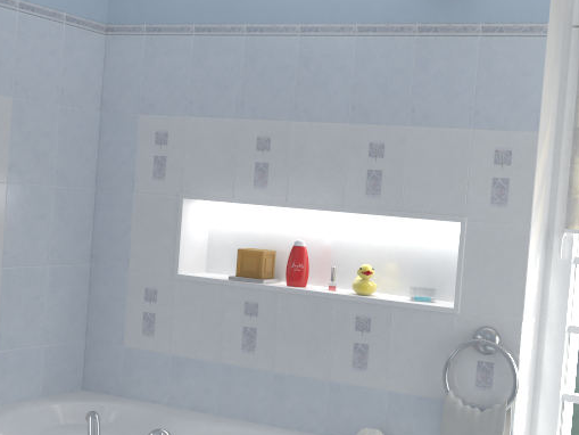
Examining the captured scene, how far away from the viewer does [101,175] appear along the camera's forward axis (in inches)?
178

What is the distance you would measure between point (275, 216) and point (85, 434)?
116 centimetres

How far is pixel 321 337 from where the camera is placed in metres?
3.94

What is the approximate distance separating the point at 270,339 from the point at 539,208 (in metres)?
1.21

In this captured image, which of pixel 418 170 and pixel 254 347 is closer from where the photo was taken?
pixel 418 170

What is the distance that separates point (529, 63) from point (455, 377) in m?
1.17

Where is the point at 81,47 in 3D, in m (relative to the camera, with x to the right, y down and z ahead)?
(-0.87, -0.71, 4.39)

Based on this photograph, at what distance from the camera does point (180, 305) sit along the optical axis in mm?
4284

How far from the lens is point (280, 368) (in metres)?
4.03

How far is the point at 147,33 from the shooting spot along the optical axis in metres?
4.40

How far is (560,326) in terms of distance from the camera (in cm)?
364

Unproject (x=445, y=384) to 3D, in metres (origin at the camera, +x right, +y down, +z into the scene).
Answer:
(0.57, 0.61, 3.62)

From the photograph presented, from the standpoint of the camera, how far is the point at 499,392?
11.7 feet

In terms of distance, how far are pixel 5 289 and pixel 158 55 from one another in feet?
3.78

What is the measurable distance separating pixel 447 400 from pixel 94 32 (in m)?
2.19

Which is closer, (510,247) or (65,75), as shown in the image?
(510,247)

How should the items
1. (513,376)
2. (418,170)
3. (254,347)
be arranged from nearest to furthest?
(513,376) → (418,170) → (254,347)

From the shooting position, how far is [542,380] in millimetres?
3670

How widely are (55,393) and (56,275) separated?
509 millimetres

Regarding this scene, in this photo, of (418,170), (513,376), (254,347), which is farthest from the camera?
(254,347)

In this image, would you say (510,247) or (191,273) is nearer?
(510,247)

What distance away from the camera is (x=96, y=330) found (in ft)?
14.8

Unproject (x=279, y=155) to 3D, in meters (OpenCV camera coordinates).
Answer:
(-0.04, -0.25, 4.05)
